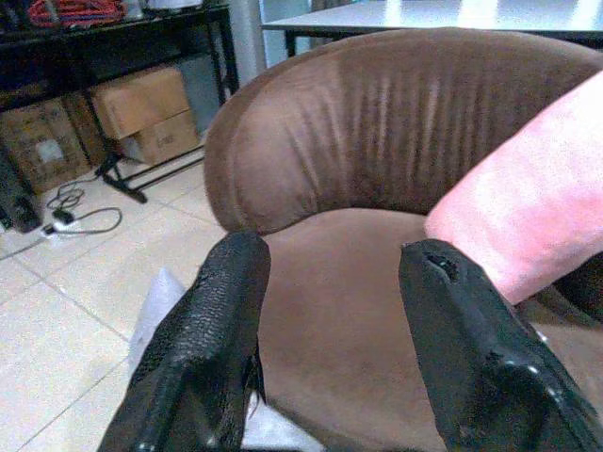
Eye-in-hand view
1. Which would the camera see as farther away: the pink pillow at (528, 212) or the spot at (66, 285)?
the spot at (66, 285)
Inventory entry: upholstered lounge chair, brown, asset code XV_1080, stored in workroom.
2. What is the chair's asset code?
The chair's asset code is XV_1080.
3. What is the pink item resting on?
The pink item is resting on a brown sofa chair.
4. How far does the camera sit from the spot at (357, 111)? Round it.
0.85 metres
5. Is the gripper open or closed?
It is open.
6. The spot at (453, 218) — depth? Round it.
0.65 metres
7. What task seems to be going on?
Handling or arranging a pillow on a chair.
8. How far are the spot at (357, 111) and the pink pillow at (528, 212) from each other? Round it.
0.44 metres
